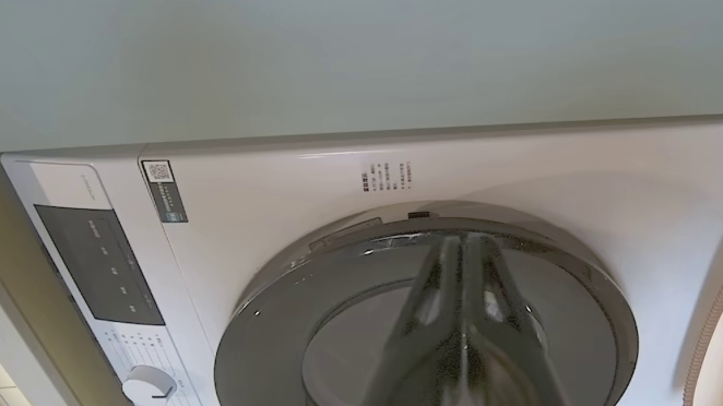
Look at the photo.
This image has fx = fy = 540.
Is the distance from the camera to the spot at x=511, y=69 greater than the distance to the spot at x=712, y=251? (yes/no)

no

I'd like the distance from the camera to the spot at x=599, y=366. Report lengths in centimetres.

59.6

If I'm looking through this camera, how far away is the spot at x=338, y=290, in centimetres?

55.1

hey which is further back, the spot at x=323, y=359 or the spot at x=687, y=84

spot at x=323, y=359

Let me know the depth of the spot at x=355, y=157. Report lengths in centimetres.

49.1

